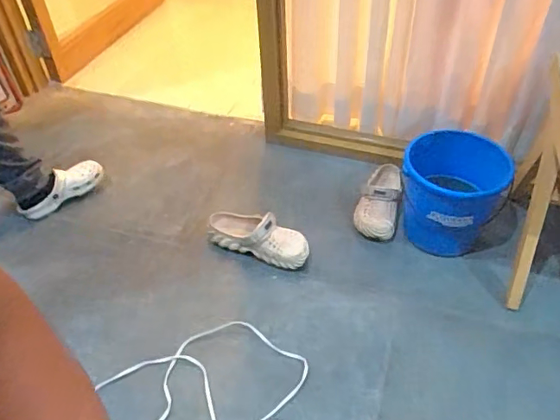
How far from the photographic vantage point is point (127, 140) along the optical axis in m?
1.72

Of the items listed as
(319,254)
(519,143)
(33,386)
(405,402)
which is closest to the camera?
(33,386)

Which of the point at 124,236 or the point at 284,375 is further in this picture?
the point at 124,236

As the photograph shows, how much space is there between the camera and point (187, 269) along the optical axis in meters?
1.31

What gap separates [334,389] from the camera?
105.7cm

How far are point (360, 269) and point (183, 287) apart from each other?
444 mm

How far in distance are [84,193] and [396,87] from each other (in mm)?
1076

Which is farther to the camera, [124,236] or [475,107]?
[475,107]

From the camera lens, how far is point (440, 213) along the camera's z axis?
1.17m

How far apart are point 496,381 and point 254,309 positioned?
21.91 inches

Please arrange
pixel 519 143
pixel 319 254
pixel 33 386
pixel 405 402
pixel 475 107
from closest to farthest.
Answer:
pixel 33 386
pixel 405 402
pixel 319 254
pixel 519 143
pixel 475 107

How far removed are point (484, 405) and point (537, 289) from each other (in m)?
0.35

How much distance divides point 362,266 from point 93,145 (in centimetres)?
100.5

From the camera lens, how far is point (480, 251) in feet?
4.20

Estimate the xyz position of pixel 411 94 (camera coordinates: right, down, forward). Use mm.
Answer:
(465, -406, 1696)

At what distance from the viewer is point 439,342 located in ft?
3.64

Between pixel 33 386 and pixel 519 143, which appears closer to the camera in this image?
pixel 33 386

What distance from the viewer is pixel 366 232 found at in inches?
52.01

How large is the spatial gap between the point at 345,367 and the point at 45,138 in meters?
1.25

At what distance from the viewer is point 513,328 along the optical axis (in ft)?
3.63

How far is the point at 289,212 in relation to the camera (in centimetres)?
138.3

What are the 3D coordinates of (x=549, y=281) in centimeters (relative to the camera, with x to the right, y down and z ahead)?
(68.8, 18.2, 121.0)

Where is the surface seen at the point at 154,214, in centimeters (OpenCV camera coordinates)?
(-34.6, 1.1, 144.9)
